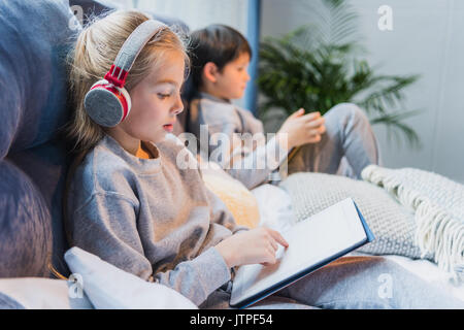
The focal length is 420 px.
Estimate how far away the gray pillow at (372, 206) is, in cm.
99.1
